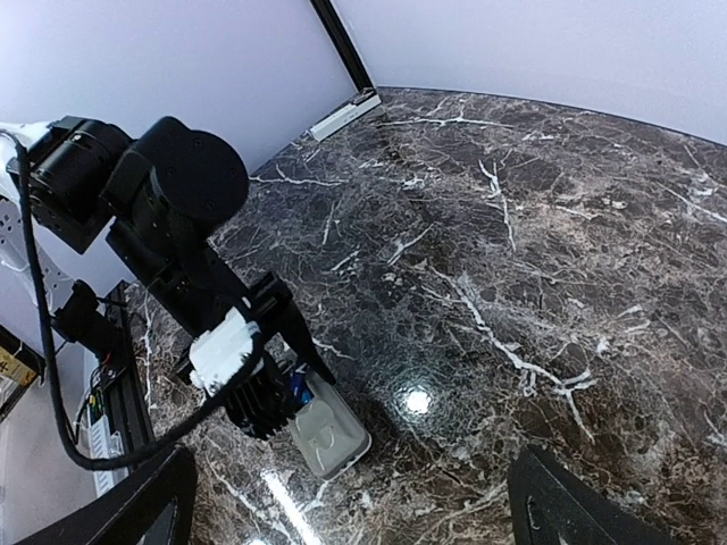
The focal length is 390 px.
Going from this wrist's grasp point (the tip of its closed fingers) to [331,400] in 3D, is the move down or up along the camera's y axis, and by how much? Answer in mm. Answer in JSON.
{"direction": "down", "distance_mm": 48}

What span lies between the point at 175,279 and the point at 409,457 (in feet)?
0.702

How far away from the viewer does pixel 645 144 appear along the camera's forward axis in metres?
0.360

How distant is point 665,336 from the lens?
23.3 centimetres

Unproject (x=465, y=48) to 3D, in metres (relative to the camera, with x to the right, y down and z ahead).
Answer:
(0.194, -0.389, 0.576)

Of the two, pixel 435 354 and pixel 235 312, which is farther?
pixel 435 354

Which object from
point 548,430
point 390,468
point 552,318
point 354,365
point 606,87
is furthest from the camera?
point 606,87

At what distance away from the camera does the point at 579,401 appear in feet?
0.788

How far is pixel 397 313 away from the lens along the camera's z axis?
1.224ft

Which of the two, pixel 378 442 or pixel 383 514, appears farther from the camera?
pixel 378 442

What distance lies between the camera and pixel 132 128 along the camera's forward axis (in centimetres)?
64.4

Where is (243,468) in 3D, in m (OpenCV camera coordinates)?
(-0.103, 0.184, 0.326)

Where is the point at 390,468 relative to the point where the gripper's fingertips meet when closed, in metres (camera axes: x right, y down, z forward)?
(0.029, 0.098, 0.180)

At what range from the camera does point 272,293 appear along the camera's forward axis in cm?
26.1

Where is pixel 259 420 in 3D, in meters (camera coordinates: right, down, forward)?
(-0.049, 0.077, 0.191)

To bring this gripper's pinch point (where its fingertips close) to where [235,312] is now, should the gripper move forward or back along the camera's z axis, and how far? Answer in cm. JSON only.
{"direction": "forward", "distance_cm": 15.5}

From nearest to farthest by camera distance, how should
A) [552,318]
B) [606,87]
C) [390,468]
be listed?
[390,468], [552,318], [606,87]

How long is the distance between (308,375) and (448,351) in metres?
0.119

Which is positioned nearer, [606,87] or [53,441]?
[606,87]

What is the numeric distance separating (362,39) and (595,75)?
1.735ft

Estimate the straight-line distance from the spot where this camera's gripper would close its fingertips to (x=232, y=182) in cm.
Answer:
16.4

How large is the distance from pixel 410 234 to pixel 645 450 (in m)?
0.323

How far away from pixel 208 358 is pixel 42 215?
152mm

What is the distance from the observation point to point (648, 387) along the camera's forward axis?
218 millimetres

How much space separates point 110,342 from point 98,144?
45.7 centimetres

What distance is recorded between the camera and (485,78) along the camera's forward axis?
23.42 inches

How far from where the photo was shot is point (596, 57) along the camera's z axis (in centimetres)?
39.8
